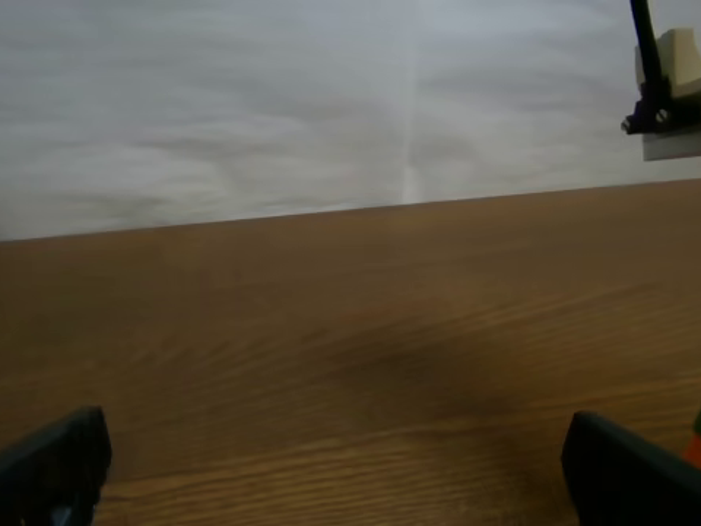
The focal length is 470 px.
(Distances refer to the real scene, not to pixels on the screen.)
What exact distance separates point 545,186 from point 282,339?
20.46 inches

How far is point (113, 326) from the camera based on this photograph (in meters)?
0.418

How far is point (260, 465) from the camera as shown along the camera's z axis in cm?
29.6

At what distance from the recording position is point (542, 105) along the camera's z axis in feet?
2.196

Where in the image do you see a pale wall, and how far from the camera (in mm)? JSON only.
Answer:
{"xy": [238, 101], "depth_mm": 562}

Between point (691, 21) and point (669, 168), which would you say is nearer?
point (691, 21)

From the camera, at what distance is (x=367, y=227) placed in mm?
616

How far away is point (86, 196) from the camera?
56.7cm

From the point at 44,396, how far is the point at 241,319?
0.540 feet

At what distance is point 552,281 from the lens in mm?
506

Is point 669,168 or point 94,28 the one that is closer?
point 94,28

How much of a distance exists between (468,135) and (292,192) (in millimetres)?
255

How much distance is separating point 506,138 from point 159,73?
46.3 cm

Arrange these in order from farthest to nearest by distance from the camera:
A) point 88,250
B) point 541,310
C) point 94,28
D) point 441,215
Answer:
point 441,215 → point 88,250 → point 94,28 → point 541,310

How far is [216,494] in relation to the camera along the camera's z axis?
277 mm

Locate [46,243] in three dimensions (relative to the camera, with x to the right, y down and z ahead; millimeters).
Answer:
(-373, -24, 561)

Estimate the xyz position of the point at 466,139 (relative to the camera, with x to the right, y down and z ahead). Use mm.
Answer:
(161, -171, 665)

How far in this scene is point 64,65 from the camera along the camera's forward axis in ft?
1.619
